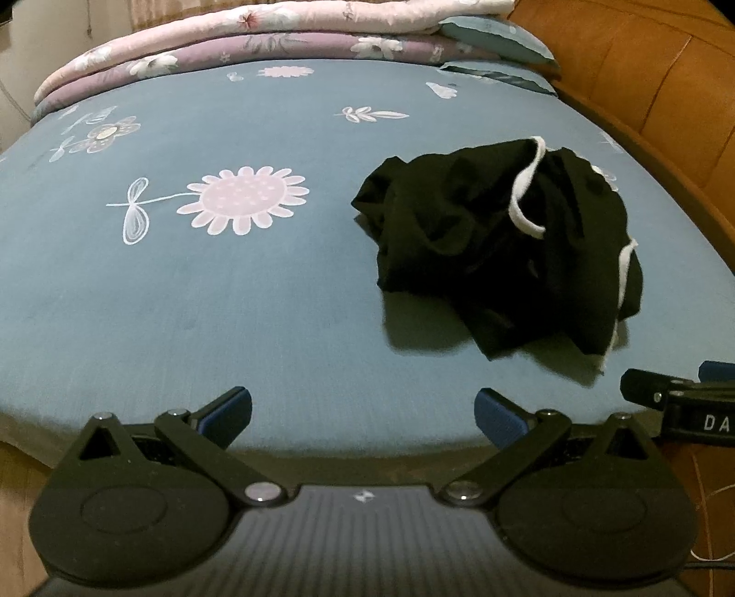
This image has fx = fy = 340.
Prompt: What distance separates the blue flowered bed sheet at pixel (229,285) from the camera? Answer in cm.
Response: 26.6 centimeters

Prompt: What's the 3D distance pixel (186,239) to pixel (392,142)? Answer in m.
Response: 0.310 meters

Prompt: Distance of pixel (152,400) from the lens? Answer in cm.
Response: 20.1 centimeters

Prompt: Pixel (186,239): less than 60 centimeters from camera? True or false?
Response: true

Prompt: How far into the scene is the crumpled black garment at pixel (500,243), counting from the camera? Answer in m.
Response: 0.213 meters

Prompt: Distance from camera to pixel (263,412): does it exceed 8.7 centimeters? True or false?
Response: true

